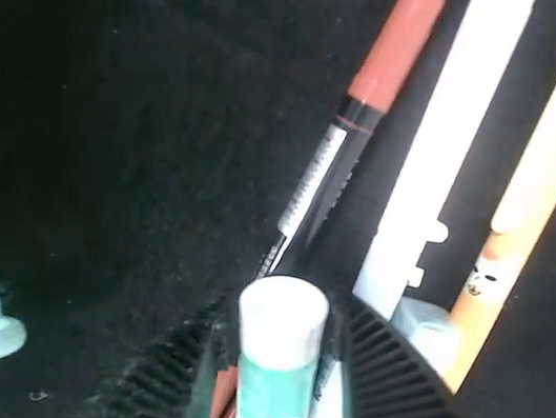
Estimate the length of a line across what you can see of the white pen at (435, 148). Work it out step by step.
Physical span ~ 1.3 cm
Edge pixels: (413, 139), (464, 160)
Span in the image = sqrt((464 - 413)**2 + (160 - 139)**2) = 55 px
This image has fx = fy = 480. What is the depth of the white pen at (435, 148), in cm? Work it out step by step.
Distance from the camera = focal length * physical span / span in the image = 480 * 1.3 / 55 = 11.3 cm
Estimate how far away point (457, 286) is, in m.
0.14
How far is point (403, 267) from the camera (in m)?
0.13
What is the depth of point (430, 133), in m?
0.12
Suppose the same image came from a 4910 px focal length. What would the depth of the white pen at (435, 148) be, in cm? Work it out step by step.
Distance from the camera = focal length * physical span / span in the image = 4910 * 1.3 / 55 = 116.1 cm
